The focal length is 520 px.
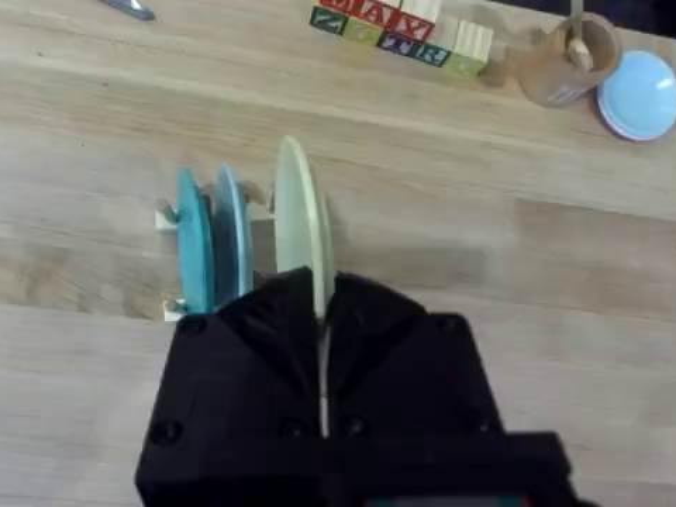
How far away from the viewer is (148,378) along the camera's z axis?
37.8 cm

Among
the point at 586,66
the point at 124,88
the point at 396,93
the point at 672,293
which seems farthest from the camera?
the point at 672,293

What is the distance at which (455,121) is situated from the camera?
1.473 feet

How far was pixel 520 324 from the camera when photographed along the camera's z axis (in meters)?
0.440

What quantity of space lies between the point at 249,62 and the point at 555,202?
0.946 ft

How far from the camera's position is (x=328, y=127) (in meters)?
0.426

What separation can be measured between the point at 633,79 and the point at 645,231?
13.8cm

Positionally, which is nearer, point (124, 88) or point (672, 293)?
point (124, 88)

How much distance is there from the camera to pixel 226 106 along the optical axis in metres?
0.412

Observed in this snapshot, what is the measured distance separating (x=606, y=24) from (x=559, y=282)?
8.34 inches

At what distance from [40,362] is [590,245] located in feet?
1.493

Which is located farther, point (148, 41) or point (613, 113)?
point (613, 113)

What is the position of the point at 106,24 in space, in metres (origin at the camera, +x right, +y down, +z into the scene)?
(-0.185, -0.183, 0.400)

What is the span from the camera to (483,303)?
435 mm

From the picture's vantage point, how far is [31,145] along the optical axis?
0.380 metres

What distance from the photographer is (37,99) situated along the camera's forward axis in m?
0.384

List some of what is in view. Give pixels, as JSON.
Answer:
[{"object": "yellow plate", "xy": [299, 211]}]

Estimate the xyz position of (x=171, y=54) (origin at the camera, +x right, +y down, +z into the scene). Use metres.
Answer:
(-0.135, -0.161, 0.408)
